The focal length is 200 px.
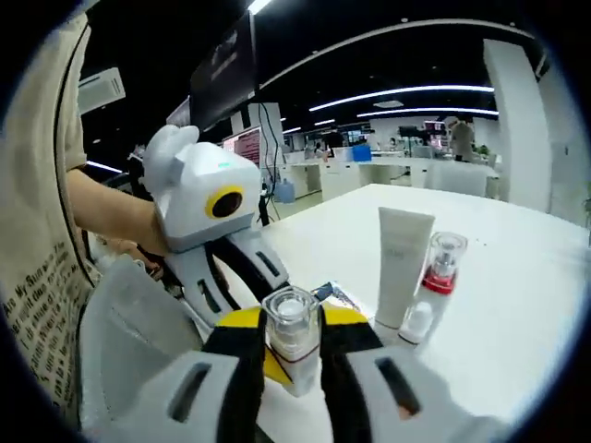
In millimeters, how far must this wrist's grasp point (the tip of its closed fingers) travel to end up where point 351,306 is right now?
201

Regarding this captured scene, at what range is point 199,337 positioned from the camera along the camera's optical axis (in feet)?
0.866

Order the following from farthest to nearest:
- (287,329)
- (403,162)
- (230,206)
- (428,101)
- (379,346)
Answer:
(428,101) > (403,162) > (230,206) > (287,329) > (379,346)

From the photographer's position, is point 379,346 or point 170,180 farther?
point 170,180

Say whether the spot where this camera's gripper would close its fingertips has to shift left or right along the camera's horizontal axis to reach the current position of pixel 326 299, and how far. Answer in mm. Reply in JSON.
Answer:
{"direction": "right", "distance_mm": 47}

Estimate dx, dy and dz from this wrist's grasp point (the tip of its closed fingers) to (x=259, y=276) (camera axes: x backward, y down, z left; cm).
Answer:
(-2.4, -0.9, 3.8)

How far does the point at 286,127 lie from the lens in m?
5.063

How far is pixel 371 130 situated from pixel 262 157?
5471mm

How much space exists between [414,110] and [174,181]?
238.58 inches

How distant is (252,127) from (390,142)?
526.2 centimetres

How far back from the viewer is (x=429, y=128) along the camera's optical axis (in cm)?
340.1

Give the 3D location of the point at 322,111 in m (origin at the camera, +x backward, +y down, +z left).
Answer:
(-4.873, -3.121, -0.844)

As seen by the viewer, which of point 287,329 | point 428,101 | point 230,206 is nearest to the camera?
point 287,329

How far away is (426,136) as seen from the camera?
3.533m

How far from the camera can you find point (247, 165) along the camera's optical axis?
4.77 inches

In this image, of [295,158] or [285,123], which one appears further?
[285,123]

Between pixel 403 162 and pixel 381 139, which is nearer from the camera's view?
pixel 403 162

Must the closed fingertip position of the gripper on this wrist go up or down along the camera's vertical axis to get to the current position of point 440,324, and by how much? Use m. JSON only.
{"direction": "down", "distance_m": 0.104}

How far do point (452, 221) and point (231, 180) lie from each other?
68.4 cm

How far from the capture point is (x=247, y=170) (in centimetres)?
12.0

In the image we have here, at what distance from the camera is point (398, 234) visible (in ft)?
0.564

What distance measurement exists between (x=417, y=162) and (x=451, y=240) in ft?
8.514

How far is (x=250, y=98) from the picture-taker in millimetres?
432

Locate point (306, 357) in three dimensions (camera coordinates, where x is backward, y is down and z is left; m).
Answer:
(-0.101, 0.088, -0.008)

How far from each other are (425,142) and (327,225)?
4.700 metres

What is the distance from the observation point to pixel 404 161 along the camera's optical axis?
2265 millimetres

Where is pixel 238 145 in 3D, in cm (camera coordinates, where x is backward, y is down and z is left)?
(-71.8, -30.2, 21.9)
